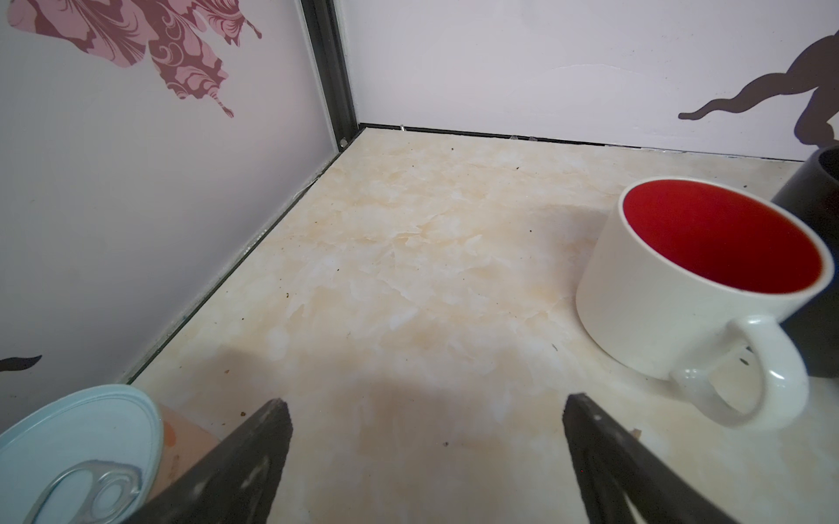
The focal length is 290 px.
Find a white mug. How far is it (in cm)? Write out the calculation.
Location: (651, 301)
Edges: (675, 383), (754, 197)
Apparent size = √((754 - 675)² + (383 - 197)²) = 202 px
Actual size ≈ 10.5 cm
Distance from the camera = focal length · actual size / apparent size = 290 · 10.5 / 202 = 15.1 cm
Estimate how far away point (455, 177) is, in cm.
33.9
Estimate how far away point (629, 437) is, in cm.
7.4
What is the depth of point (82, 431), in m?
0.110
